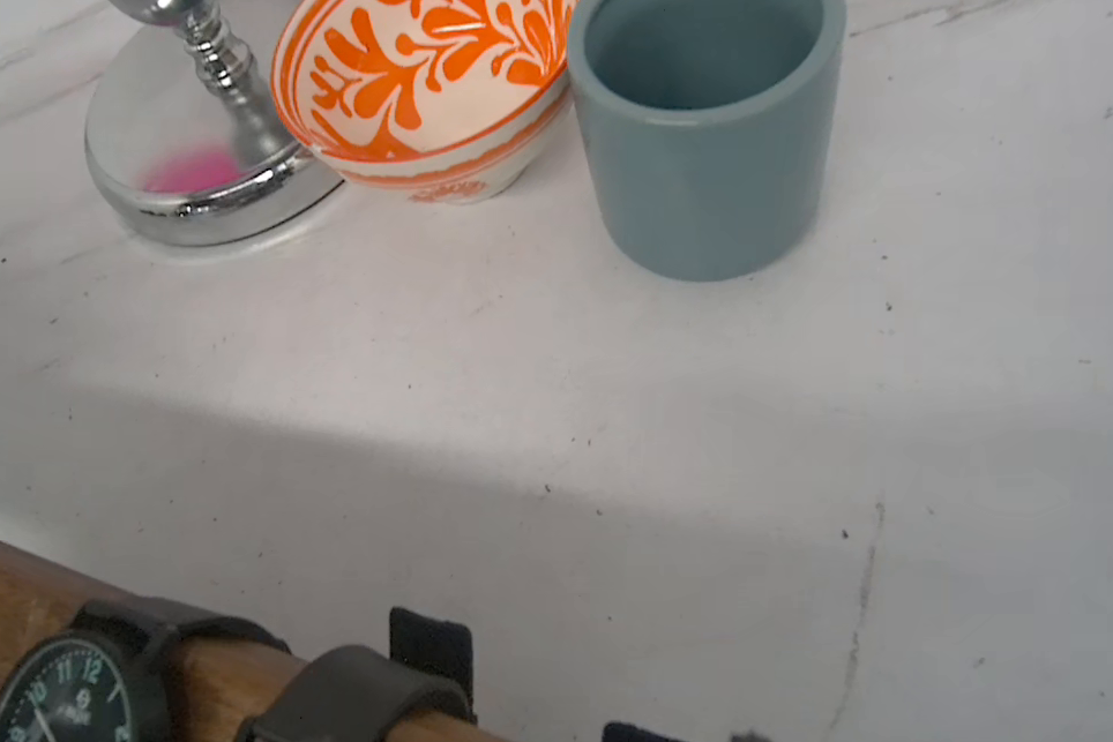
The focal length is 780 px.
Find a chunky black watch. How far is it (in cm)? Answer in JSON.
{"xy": [357, 689], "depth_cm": 13.8}
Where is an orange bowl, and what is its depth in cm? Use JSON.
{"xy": [418, 74], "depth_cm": 31.4}
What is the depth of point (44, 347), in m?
0.32
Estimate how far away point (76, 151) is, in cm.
38.1
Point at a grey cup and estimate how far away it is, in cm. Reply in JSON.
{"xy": [710, 21], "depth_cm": 24.1}
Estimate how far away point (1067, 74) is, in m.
0.27
